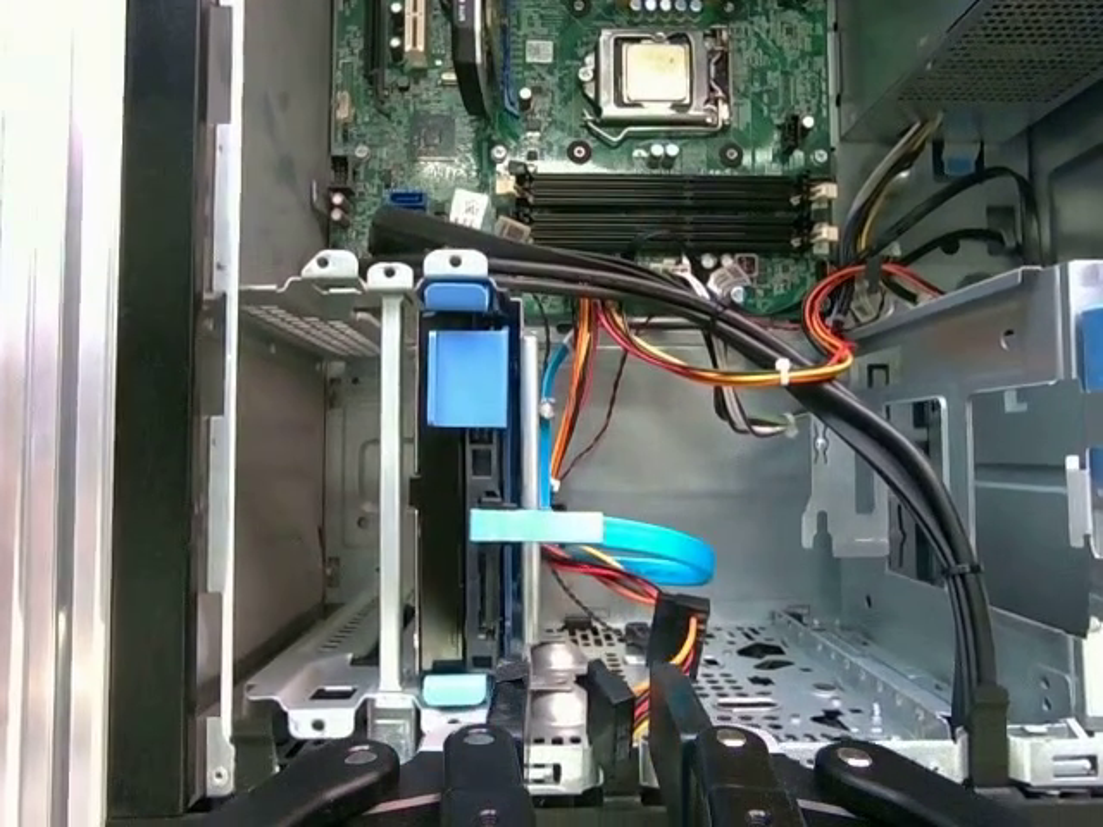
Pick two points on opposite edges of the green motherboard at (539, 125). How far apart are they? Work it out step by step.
Physical size ≈ 24.3 cm
Opposite edges: (333, 125), (828, 125)
Size in the image = 828 - 333 = 495 px
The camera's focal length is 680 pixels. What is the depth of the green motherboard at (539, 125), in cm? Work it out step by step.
Distance = focal length × physical size / size in the image = 680 × 24.3 / 495 = 33.4 cm
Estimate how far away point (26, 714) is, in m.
0.326
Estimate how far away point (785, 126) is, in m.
0.327
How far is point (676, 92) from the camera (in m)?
0.327
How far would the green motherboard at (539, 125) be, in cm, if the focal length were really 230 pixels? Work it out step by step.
Distance = focal length × physical size / size in the image = 230 × 24.3 / 495 = 11.3 cm
